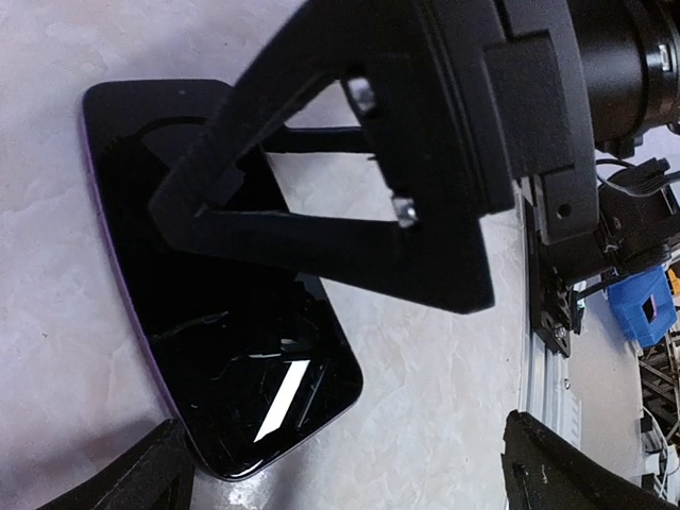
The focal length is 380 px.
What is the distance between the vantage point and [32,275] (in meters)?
0.085

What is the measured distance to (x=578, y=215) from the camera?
6.9cm

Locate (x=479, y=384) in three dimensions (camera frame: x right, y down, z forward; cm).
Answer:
(8.1, 7.5, 20.2)

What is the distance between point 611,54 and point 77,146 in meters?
0.166

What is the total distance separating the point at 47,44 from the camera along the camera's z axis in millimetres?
106

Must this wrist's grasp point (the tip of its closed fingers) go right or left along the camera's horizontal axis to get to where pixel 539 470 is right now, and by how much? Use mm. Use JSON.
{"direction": "right", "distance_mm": 47}

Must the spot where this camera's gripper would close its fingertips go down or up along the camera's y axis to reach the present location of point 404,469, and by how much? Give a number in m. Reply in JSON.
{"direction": "down", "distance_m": 0.042}

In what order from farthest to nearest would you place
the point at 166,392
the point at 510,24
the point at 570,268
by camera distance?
the point at 570,268, the point at 166,392, the point at 510,24

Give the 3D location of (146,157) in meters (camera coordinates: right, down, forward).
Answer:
(-0.069, -0.035, 0.118)

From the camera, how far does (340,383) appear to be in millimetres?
136

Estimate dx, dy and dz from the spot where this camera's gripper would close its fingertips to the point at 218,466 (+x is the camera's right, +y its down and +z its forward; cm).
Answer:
(-3.8, 1.2, 0.2)

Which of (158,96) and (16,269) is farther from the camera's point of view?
(158,96)

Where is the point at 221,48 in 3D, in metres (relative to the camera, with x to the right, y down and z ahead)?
(-0.064, -0.110, 0.172)

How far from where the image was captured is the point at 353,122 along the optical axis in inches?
8.62

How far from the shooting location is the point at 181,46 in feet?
0.507

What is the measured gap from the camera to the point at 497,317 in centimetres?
24.3

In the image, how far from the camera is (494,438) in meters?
0.193

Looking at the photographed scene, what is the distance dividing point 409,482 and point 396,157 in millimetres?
143

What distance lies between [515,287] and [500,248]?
0.114 ft

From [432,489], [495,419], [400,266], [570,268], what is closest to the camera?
[400,266]

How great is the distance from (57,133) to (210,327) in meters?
0.090

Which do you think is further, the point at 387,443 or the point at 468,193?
the point at 387,443

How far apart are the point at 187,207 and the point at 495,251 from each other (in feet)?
0.831

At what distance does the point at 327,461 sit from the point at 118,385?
0.078 m

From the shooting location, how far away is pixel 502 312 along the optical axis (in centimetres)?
25.1

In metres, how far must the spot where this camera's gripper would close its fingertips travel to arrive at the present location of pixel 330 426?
0.040

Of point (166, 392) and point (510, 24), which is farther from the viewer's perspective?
point (166, 392)
